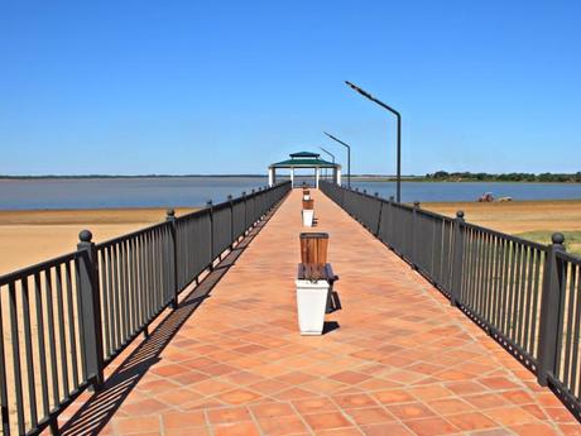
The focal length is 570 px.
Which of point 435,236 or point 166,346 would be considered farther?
point 435,236

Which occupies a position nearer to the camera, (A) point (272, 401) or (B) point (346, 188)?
(A) point (272, 401)

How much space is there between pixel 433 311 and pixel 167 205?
56095mm

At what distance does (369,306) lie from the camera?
681 centimetres

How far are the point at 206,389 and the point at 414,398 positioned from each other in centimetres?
153

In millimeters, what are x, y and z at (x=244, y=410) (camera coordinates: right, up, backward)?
(-313, -1308, -3887)

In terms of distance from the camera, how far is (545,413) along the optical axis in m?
3.78

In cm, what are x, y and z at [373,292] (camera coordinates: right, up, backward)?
(111, -100, -759)

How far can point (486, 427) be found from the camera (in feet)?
11.7

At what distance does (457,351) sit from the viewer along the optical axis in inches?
199

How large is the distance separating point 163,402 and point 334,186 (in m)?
28.8

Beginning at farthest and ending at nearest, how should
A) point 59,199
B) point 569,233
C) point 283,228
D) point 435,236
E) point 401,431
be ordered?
point 59,199 > point 569,233 > point 283,228 > point 435,236 > point 401,431

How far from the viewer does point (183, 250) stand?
7231 mm

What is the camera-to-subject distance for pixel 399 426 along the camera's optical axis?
360 centimetres

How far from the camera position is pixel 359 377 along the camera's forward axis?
4468mm

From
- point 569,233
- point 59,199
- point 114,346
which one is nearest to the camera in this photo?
point 114,346

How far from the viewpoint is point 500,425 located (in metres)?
3.62

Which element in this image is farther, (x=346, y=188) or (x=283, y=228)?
(x=346, y=188)

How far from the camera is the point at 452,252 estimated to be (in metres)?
6.77

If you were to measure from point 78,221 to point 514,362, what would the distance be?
1359 inches

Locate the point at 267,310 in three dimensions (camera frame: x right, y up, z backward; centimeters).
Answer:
(-27, -108, -665)

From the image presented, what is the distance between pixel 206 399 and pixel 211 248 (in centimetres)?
534

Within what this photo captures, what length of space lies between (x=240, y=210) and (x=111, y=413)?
31.3 ft
